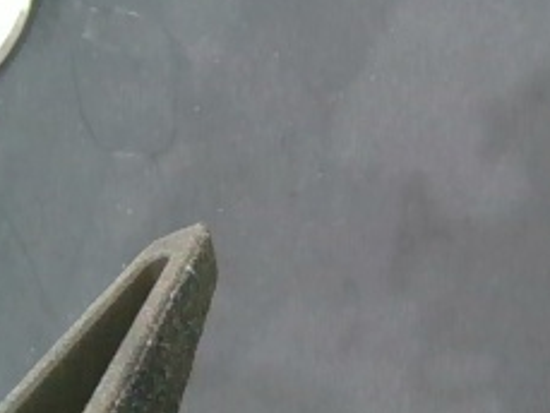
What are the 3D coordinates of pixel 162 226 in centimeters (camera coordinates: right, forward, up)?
(-4.7, 35.7, -1.0)

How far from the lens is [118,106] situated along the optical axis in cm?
38.1

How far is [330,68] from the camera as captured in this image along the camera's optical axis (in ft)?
1.185

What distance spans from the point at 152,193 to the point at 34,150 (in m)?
0.060

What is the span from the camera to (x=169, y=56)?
0.383 meters

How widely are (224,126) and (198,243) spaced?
0.803ft

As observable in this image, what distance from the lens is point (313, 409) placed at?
31.7cm

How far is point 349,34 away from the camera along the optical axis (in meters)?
0.364

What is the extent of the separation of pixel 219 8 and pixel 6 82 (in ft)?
0.342

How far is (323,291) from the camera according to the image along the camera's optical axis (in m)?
0.331

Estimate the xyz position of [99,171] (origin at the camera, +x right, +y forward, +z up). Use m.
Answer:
(-0.075, 0.373, 0.014)

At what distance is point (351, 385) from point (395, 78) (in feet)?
0.451

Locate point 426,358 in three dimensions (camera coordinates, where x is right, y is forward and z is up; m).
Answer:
(0.062, 0.312, -0.062)

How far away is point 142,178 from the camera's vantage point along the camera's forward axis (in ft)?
1.204

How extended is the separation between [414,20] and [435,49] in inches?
0.69

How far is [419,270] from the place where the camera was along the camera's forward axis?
0.324 metres

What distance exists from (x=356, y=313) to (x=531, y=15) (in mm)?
156

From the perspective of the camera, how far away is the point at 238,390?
0.328 meters
